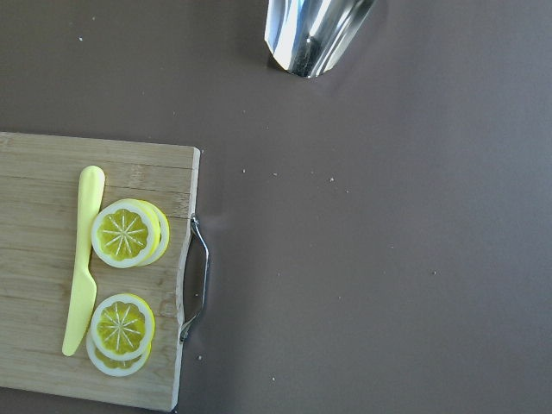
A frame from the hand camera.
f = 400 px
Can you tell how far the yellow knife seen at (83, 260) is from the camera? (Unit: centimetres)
35.7

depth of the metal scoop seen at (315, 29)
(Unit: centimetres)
34.4

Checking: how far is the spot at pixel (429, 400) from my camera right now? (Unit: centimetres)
35.0

